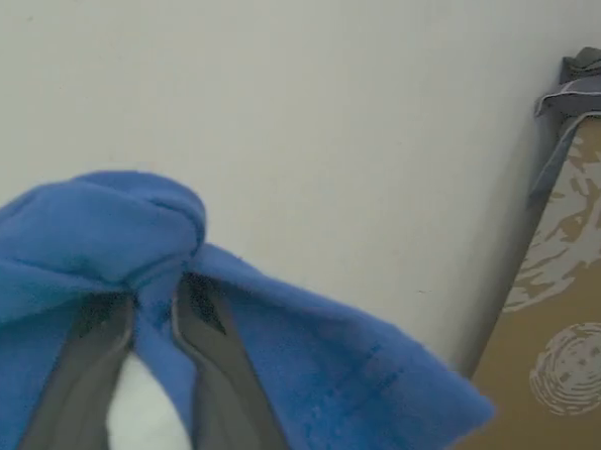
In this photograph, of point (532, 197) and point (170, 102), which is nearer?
point (170, 102)

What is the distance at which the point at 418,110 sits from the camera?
0.80 m

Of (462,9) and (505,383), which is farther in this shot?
(505,383)

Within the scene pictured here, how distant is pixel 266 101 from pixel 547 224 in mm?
677

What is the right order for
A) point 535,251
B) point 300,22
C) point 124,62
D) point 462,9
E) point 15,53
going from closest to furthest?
point 15,53, point 124,62, point 300,22, point 462,9, point 535,251

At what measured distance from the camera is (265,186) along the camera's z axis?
617 mm

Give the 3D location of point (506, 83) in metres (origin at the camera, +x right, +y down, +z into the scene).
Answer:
(0.345, -0.245, 0.958)

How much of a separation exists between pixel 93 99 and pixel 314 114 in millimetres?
295

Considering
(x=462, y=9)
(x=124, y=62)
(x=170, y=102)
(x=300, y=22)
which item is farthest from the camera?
(x=462, y=9)

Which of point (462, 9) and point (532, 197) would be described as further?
point (532, 197)

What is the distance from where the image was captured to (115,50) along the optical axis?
0.43 m

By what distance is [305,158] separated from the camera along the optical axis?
654 millimetres

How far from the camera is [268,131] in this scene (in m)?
0.60

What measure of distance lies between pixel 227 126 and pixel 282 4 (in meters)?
0.15

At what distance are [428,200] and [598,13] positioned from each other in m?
0.60

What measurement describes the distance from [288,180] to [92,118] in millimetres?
275

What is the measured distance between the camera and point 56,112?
1.337 ft

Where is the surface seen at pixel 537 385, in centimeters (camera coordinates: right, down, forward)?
(42.0, 29.3, 102.2)

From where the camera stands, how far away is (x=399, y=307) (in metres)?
0.92

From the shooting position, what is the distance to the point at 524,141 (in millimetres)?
1070

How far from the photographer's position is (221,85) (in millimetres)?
531

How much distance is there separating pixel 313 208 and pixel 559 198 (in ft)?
1.83

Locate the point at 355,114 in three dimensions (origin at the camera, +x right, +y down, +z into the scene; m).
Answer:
(0.069, -0.147, 0.698)
